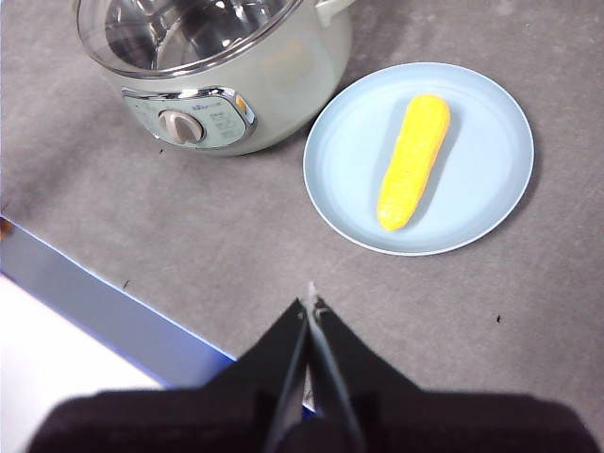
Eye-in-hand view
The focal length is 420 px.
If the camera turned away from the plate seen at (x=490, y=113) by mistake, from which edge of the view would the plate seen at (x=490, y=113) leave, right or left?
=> right
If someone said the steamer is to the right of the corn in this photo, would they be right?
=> no
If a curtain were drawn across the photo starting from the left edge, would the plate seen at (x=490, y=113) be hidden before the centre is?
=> no
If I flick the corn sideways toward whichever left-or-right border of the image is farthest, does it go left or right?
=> left
